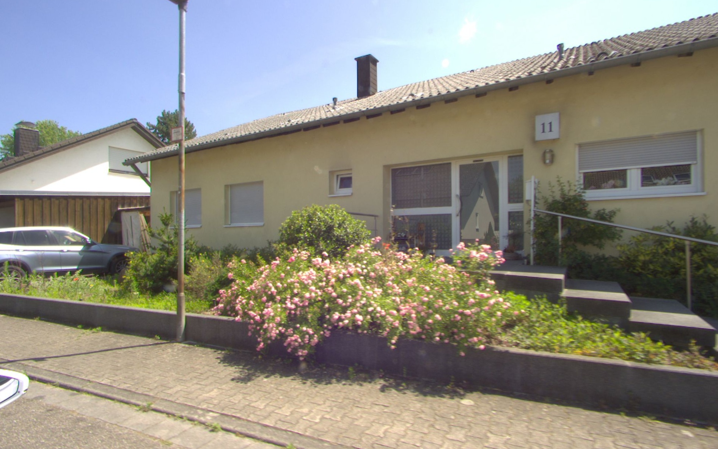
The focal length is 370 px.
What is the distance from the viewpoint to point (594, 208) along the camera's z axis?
641cm

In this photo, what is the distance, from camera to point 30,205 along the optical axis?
42.1 feet

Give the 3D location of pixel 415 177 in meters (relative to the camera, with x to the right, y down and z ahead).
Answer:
(1.31, -1.04, 8.61)

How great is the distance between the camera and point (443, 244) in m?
8.18

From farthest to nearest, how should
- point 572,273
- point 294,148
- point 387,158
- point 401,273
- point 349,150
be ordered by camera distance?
point 294,148
point 349,150
point 387,158
point 572,273
point 401,273

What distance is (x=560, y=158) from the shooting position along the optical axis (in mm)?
6694

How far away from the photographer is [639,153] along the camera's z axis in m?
6.24

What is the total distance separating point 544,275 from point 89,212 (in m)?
16.0

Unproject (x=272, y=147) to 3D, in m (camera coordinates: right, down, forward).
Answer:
(-2.41, -2.03, 10.34)

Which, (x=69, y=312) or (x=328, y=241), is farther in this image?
(x=69, y=312)

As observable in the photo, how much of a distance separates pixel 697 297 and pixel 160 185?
1431 centimetres

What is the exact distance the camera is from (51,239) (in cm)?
1081

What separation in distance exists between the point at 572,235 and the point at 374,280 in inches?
156

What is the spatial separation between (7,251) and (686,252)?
49.0 feet

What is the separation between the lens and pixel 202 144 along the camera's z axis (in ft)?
34.8

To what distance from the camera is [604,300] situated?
4.00 meters

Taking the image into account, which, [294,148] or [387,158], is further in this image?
[294,148]

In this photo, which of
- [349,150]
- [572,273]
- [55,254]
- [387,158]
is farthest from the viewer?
[55,254]

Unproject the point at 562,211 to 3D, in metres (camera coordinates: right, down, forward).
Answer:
(3.42, -0.21, 6.28)

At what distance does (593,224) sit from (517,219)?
1.57 meters

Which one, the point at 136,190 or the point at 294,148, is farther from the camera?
the point at 136,190

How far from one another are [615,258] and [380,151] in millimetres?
4948

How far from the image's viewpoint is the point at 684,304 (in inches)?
197
